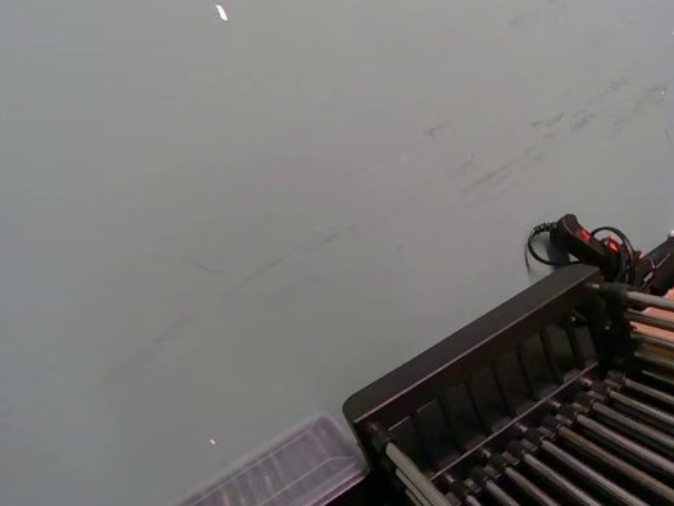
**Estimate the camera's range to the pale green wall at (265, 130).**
About 0.38 m.

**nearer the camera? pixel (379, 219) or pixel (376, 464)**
Pixel (376, 464).

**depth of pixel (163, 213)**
About 0.37 m.

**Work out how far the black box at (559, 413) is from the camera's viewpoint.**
About 0.38 m.

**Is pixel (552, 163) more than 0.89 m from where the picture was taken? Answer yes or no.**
No.

